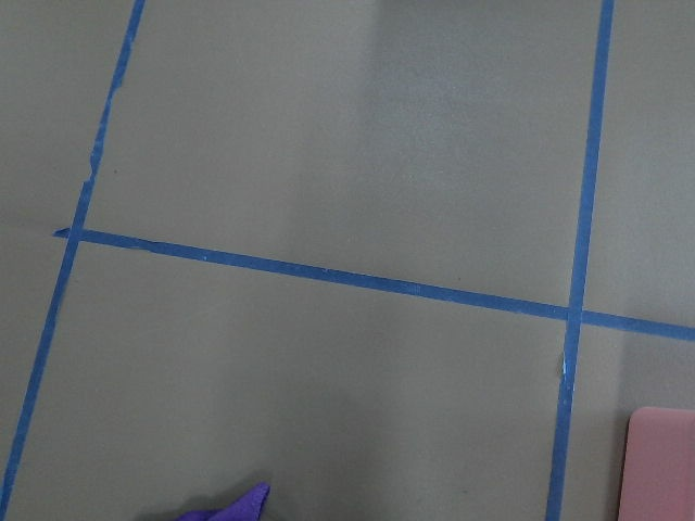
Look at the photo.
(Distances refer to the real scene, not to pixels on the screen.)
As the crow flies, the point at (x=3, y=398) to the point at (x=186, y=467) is sixteen centimetres.
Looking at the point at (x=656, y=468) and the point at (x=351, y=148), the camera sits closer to the point at (x=656, y=468).
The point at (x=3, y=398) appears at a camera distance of thirty-nine centimetres.
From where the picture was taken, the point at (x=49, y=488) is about thirty-eight centimetres away.
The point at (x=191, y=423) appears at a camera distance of thirty-eight centimetres.
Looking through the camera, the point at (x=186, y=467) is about thirty-seven centimetres away.
